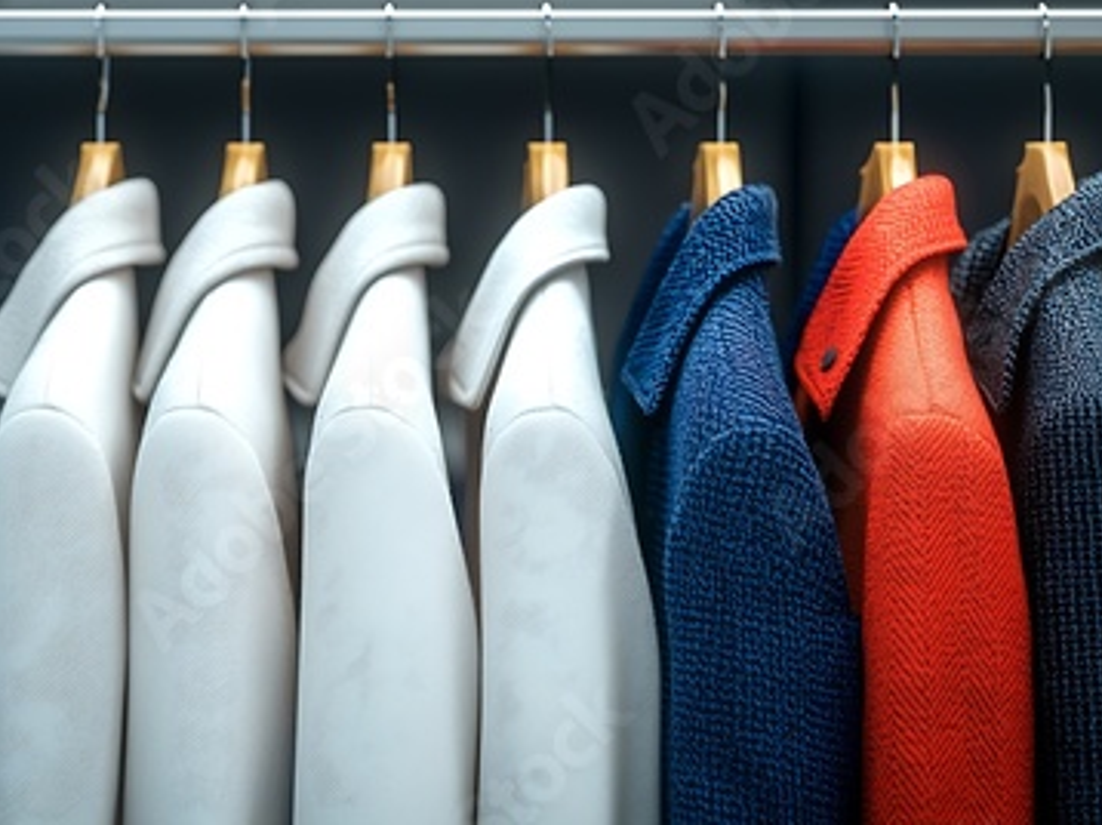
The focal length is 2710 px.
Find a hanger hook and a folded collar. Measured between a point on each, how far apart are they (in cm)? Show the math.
Hanger hook: pixel (549, 69), depth ≈ 162.8 cm
Folded collar: pixel (872, 281), depth ≈ 150.0 cm
Gap across the image ≈ 21.5 cm
Depth gap = 162.8 − 150.0 = 12.8 cm
Distance = √(gap across the image² + depth gap²) = √(21.5² + 12.8²) = 25.0 cm
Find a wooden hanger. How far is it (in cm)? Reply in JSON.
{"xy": [100, 149], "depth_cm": 164.0}
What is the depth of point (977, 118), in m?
1.948
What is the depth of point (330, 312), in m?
1.581
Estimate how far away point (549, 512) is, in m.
1.470
